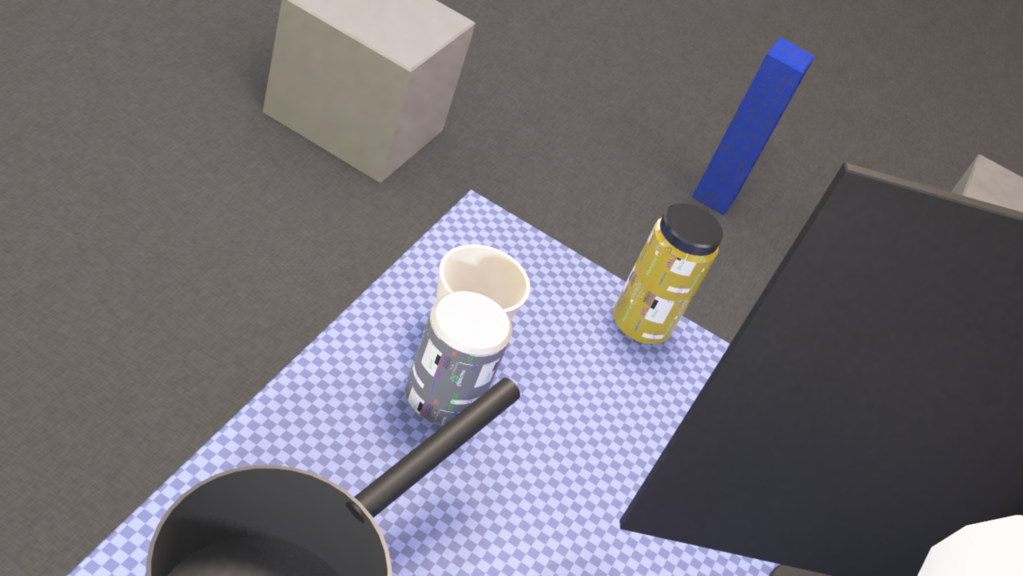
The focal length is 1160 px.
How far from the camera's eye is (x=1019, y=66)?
3639 millimetres

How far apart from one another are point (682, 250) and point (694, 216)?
4.4 cm

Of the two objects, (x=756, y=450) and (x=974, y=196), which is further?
(x=974, y=196)

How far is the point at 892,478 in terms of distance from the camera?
0.825 metres

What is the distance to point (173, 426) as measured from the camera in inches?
72.75

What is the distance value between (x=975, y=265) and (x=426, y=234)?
26.31 inches

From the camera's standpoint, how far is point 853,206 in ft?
2.154

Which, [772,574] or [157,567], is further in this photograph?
[772,574]

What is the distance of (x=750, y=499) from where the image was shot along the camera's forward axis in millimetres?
851

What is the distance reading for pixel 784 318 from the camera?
0.720 m

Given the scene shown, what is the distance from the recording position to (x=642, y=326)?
1.196 metres

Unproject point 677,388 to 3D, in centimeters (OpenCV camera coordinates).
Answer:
(16.9, 10.2, 118.8)

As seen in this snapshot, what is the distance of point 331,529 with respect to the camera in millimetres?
906

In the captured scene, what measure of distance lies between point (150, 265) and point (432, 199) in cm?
60.3

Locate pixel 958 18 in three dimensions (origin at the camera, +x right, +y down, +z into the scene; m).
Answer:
(1.444, -0.871, 3.758)

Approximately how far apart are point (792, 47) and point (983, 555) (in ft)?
6.577

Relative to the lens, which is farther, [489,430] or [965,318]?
[489,430]
